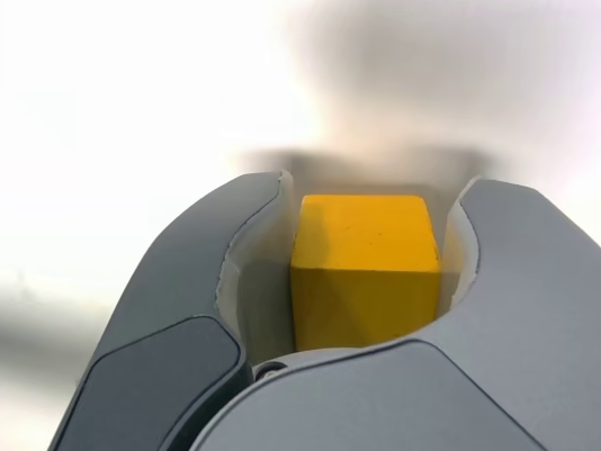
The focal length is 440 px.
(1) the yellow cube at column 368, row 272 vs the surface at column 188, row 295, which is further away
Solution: yellow cube at column 368, row 272
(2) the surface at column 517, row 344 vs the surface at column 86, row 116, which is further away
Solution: surface at column 86, row 116
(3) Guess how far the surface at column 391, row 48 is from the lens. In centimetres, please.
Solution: 13.9
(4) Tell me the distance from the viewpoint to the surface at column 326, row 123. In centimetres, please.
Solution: 15.5
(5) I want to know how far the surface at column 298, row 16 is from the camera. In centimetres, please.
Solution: 13.7
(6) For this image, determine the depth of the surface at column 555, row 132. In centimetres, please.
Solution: 14.9
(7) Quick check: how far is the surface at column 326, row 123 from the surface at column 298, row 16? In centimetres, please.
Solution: 3.6
